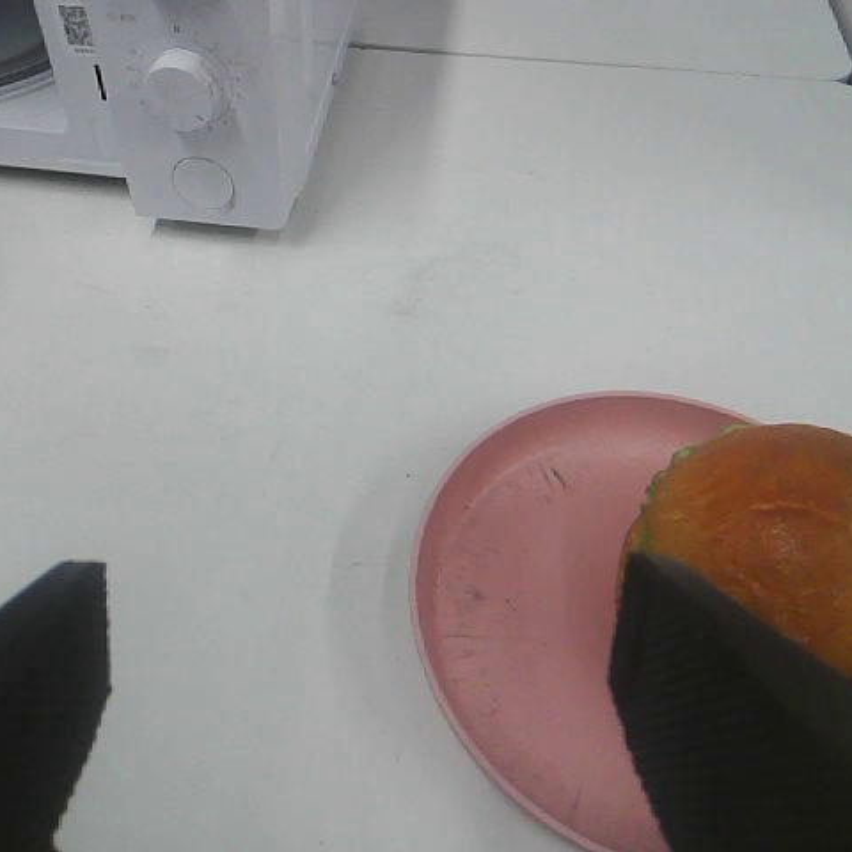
how far is the hand from the burger located at <787, 544> at the finger tips
21.1 cm
Quick sanity check: is the round pink plate located at <522, 584> closer than 20 cm to the end effector tips?
No
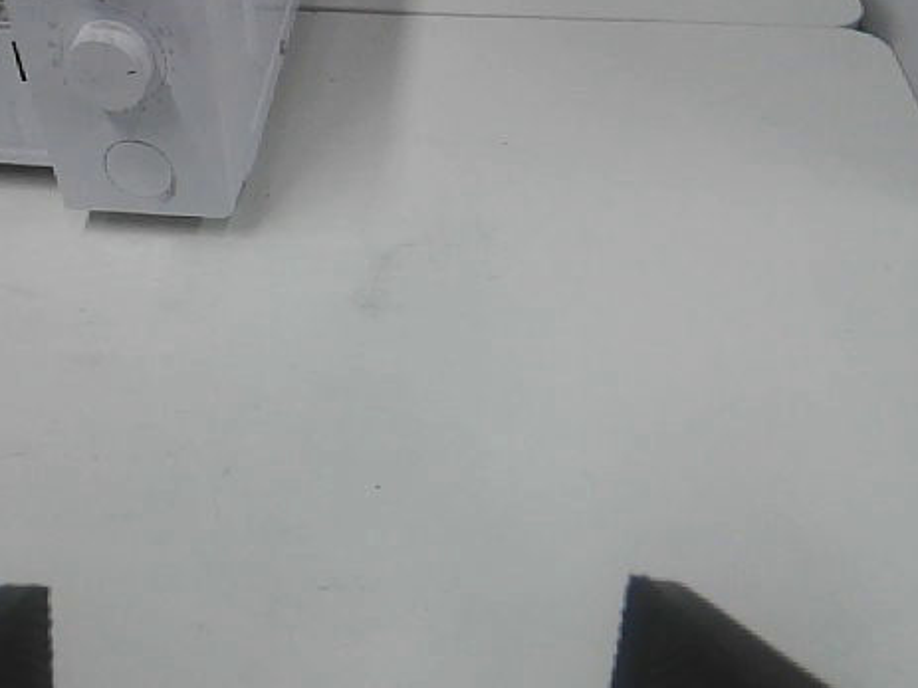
how far is the hand from the microwave located at <175, 78> at the finger tips
39.1 cm
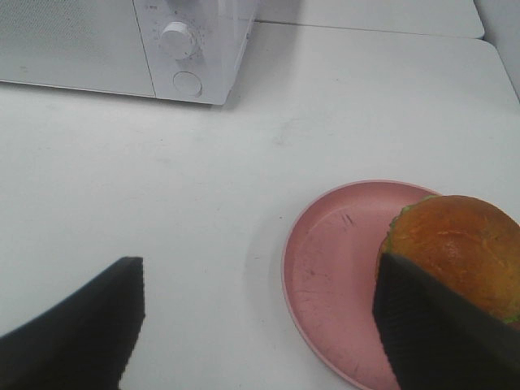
how far is the hand from the round pink plate located at <333, 268> at the finger tips
27.8 cm
